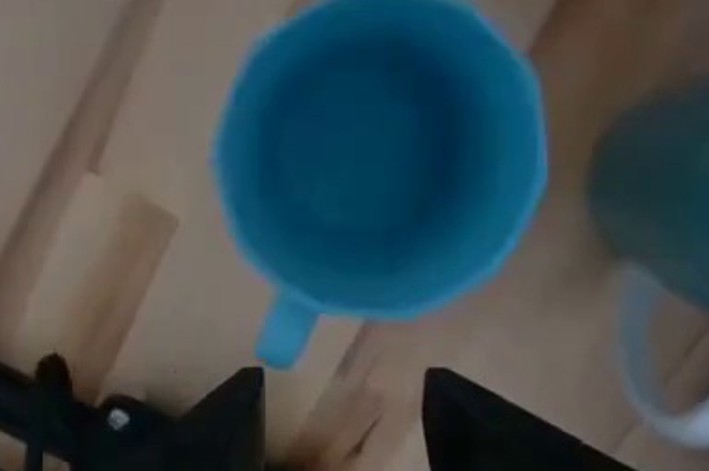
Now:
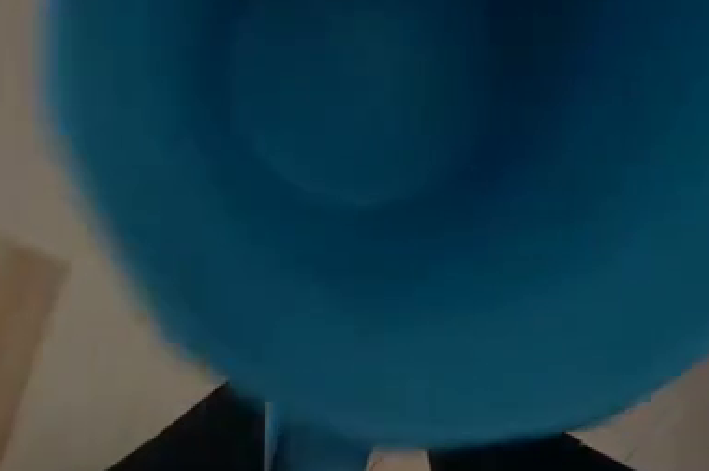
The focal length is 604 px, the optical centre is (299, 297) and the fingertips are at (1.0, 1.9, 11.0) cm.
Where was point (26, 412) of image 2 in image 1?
[142, 314]
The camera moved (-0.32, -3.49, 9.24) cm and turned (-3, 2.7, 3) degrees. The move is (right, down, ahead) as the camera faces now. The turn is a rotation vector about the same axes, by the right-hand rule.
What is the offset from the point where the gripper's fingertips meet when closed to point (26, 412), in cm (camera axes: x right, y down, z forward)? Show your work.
Same point in image 1: (142, 314)
Lens distortion: small
Corrected for the turn = (142, 314) rotated by (3, -2.7, -3) degrees = (112, 291)
Parallax in y = 291 − 412 = -121 px
Pixels from centre = 291 − 297 = -6 px
Depth = (focal length × move down − pixels from centre × move ahead) ÷ parallax = (604 × (-3.49) − (-6) × 9.24) ÷ (-121) = (-2107.96 − (-55.44)) ÷ (-121) = -2052.52 ÷ (-121) = 17.0 cm
Right of the camera = (x − centre x) × depth ÷ focal length = (26 − 299) × 17.0 ÷ 604 = -7.7 cm
Down from the camera = (y − centre y) × depth ÷ focal length = (412 − 297) × 17.0 ÷ 604 = 3.2 cm
From the fingertips = (right, down, depth) − fingertips = (-7.7, 3.2, 17.0) − (1.0, 1.9, 11.0) = (-8.7, 1.3, 6.0) cm
Between the fingers? no
